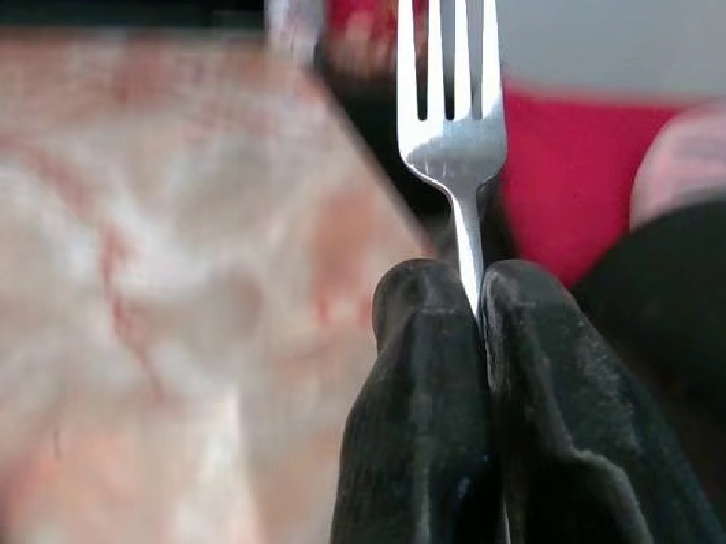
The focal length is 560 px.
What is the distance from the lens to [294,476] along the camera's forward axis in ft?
0.68

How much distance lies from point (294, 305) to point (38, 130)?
0.32m

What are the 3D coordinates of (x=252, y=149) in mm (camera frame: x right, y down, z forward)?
(-90, -99, 458)

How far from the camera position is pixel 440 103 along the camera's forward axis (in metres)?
0.12

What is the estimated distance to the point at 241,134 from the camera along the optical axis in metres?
0.48

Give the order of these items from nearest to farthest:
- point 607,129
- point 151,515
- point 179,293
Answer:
point 151,515
point 179,293
point 607,129

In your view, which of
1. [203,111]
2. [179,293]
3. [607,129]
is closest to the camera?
[179,293]

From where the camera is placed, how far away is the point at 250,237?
0.35 meters

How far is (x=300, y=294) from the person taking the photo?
30.1 centimetres

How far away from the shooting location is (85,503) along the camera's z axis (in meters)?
0.20

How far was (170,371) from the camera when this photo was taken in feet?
0.82

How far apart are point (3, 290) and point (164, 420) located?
0.13 metres

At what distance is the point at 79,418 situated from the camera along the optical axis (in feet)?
0.74

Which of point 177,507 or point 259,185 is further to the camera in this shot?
point 259,185

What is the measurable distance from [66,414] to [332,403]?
0.11 meters

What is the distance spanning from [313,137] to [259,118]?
0.223 feet

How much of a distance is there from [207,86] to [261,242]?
1.054ft

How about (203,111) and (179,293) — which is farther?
(203,111)

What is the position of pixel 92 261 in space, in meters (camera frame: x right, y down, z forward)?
(-0.152, -0.005, 0.317)

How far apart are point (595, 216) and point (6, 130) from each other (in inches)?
27.99

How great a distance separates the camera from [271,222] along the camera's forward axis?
1.188 ft

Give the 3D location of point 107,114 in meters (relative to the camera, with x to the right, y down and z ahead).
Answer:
(-0.228, -0.141, 0.505)

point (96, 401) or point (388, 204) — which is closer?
point (96, 401)
